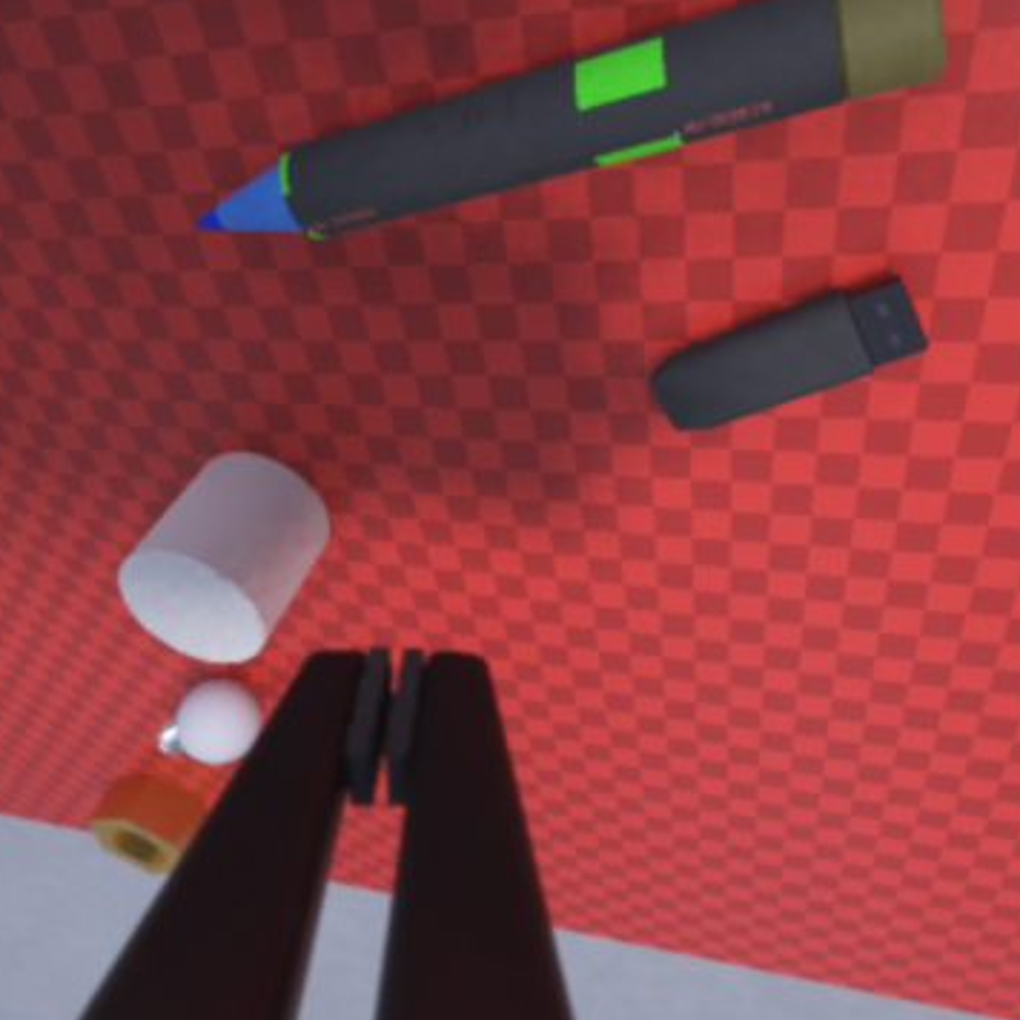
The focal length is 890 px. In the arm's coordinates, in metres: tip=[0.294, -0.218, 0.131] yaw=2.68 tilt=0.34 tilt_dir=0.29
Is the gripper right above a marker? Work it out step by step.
Marker: at (614, 104)
Where the gripper would land: (600, 233)
Gap right in the image ≈ 0.003 m
Gap up in the image ≈ 0.027 m
Image right, in the arm's axes = (cos(yaw), sin(yaw)) = (cos(2.68), sin(2.68)) = (-0.895, 0.445)
Image up, in the arm's axes = (-sin(yaw), cos(yaw)) = (-0.445, -0.895)
Move = gap right · image right + gap up · image up = 0.003 · (-0.895, 0.445) + 0.027 · (-0.445, -0.895) = (-0.015, -0.023) m
Goal = tip + move = (0.294, -0.218) + (-0.015, -0.023) = (0.279, -0.241) m
Length of the move = √((-0.015)² + (-0.023)²) = 0.027 m
Lined up (within 0.02 m)? 0.027 ≥ 0.02, so no
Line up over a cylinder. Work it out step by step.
Cylinder: at (227, 557)
Where the gripper would land: (600, 233)
Gap right in the image ≈ -0.071 m
Gap up in the image ≈ -0.070 m
Image right, in the arm's axes = (cos(yaw), sin(yaw)) = (cos(2.68), sin(2.68)) = (-0.895, 0.445)
Image up, in the arm's axes = (-sin(yaw), cos(yaw)) = (-0.445, -0.895)
Move = gap right · image right + gap up · image up = -0.071 · (-0.895, 0.445) + (-0.070) · (-0.445, -0.895) = (0.095, 0.031) m
Goal = tip + move = (0.294, -0.218) + (0.095, 0.031) = (0.389, -0.187) m
Length of the move = √(0.095² + 0.031²) = 0.100 m
Lined up to begin with (within 0.02 m)? 0.100 ≥ 0.02, so no
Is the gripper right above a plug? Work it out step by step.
Plug: at (789, 353)
Where the gripper would land: (600, 233)
Gap right in the image ≈ 0.037 m
Gap up in the image ≈ -0.013 m
Image right, in the arm's axes = (cos(yaw), sin(yaw)) = (cos(2.68), sin(2.68)) = (-0.895, 0.445)
Image up, in the arm's axes = (-sin(yaw), cos(yaw)) = (-0.445, -0.895)
Move = gap right · image right + gap up · image up = 0.037 · (-0.895, 0.445) + (-0.013) · (-0.445, -0.895) = (-0.027, 0.028) m
Goal = tip + move = (0.294, -0.218) + (-0.027, 0.028) = (0.267, -0.190) m
Length of the move = √((-0.027)² + 0.028²) = 0.039 m
Lined up (within 0.02 m)? 0.039 ≥ 0.02, so no
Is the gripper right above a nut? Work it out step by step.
Nut: at (147, 815)
Where the gripper would land: (600, 233)
Gap right in the image ≈ -0.154 m
Gap up in the image ≈ -0.247 m
Image right, in the arm's axes = (cos(yaw), sin(yaw)) = (cos(2.68), sin(2.68)) = (-0.895, 0.445)
Image up, in the arm's axes = (-sin(yaw), cos(yaw)) = (-0.445, -0.895)
Move = gap right · image right + gap up · image up = -0.154 · (-0.895, 0.445) + (-0.247) · (-0.445, -0.895) = (0.248, 0.153) m
Goal = tip + move = (0.294, -0.218) + (0.248, 0.153) = (0.542, -0.065) m
Length of the move = √(0.248² + 0.153²) = 0.291 m
Lined up (within 0.02 m)? 0.291 ≥ 0.02, so no
